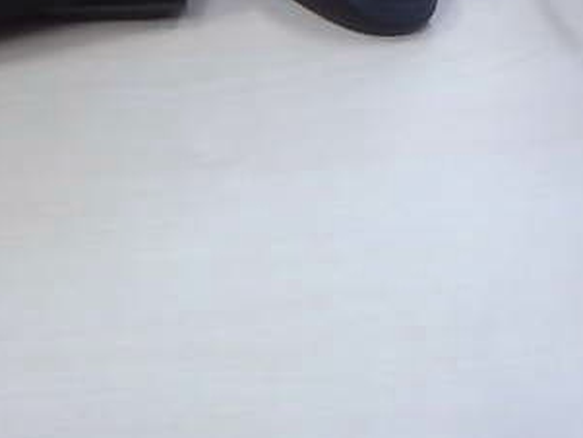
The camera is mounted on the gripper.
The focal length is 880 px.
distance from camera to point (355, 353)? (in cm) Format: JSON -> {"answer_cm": 26.6}
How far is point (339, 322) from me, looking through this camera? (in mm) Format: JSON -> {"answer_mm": 274}
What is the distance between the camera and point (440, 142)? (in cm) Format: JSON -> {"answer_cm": 33.9}
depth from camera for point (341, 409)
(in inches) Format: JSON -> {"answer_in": 9.9}
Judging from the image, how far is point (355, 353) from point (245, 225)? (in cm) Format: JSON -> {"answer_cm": 6.5}
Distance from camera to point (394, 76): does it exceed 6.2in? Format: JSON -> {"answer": true}
